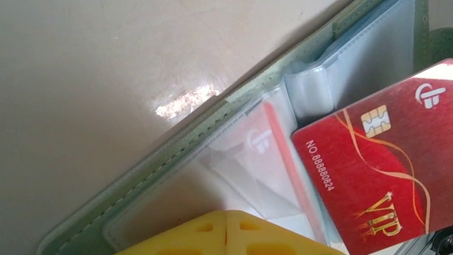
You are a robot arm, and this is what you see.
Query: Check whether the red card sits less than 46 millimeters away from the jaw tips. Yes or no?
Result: No
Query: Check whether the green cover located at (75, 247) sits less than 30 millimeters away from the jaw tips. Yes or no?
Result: No
